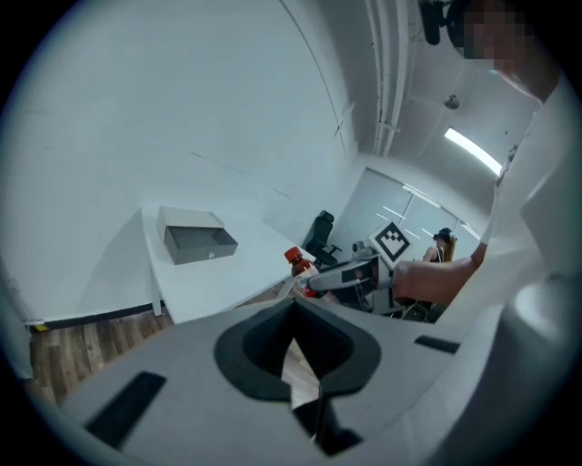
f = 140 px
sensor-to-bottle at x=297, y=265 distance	23.9 cm
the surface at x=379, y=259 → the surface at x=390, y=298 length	7.8 cm
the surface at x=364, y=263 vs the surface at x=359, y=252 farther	The surface at x=359, y=252
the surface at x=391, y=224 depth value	19.9 cm
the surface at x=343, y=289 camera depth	22.8 cm
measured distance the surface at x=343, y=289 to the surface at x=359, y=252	7.5 cm
